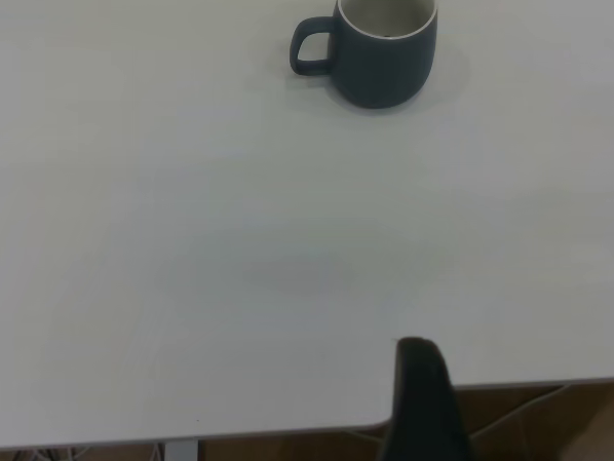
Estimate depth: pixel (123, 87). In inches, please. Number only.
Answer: 22.8
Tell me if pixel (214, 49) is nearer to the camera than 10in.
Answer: no
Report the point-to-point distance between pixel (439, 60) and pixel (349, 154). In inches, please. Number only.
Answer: 5.4
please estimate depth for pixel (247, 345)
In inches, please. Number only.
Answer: 18.6
